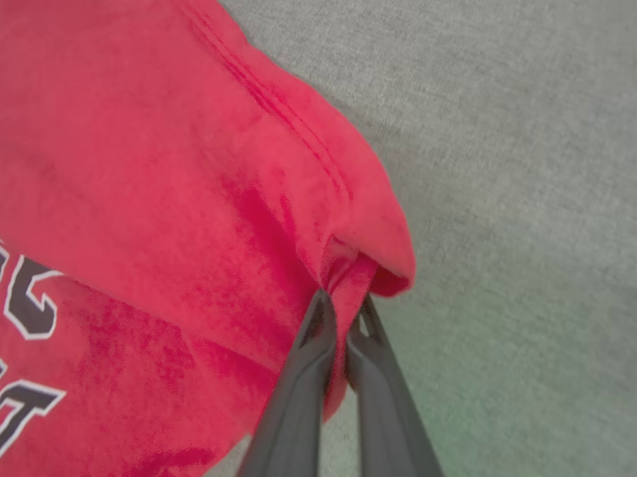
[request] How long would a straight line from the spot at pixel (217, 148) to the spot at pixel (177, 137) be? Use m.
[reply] My estimate is 0.023 meters.
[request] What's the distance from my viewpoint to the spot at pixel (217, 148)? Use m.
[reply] I'd say 0.156 meters.
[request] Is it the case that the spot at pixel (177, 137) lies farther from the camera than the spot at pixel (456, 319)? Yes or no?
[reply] yes
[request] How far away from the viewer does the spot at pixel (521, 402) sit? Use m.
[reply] It's 0.124 meters away.
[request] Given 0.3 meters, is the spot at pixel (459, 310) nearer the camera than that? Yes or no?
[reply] yes
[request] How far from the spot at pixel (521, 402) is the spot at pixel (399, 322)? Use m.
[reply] Roughly 0.055 meters.
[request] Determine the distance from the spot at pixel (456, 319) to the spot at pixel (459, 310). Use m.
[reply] That's roughly 0.004 meters.
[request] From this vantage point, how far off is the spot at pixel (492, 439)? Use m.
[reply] About 0.124 meters from the camera.
